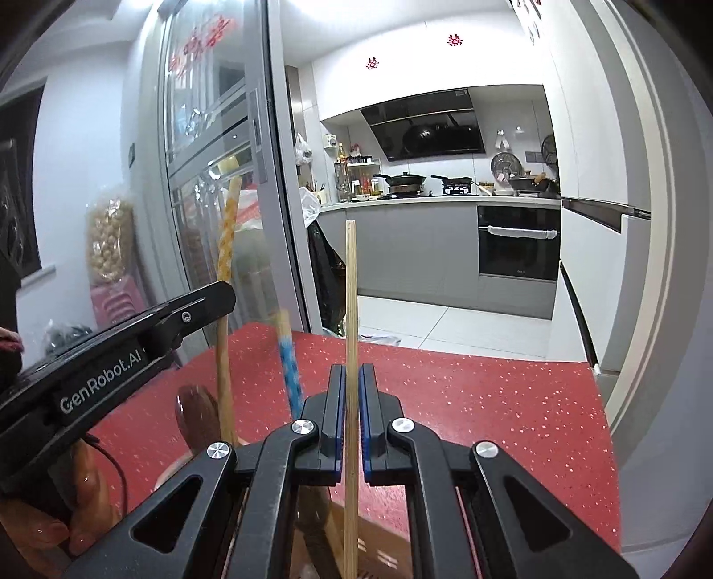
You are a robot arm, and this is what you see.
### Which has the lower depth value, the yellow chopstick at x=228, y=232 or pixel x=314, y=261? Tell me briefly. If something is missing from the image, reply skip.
That would be the yellow chopstick at x=228, y=232.

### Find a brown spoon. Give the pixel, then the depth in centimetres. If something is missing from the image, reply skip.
x=196, y=414, 13.9 cm

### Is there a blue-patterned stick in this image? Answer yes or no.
yes

